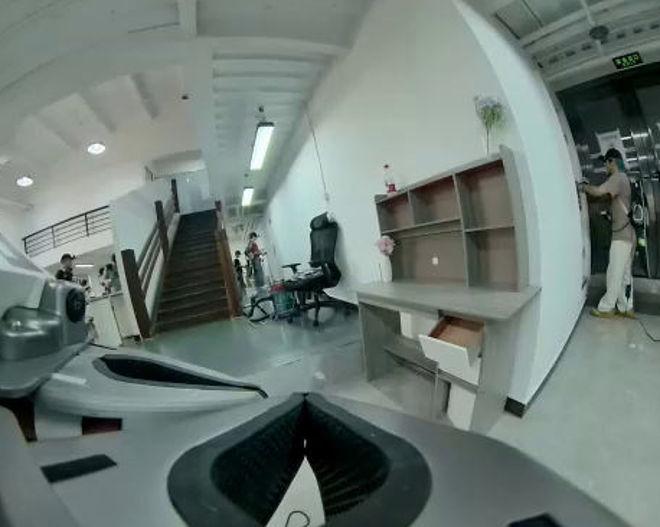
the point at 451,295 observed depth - 0.894 meters
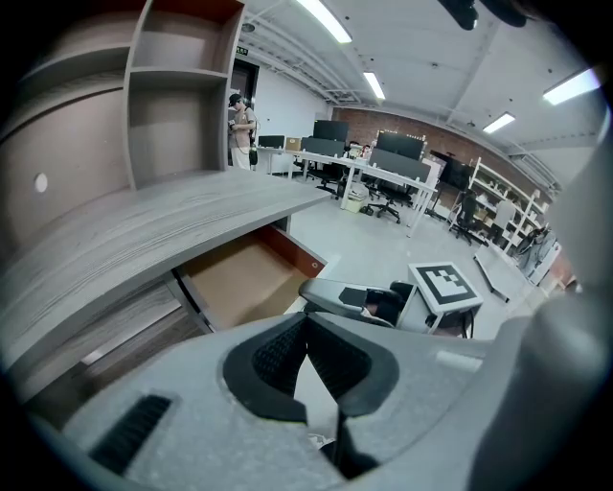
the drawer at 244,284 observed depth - 0.240 meters
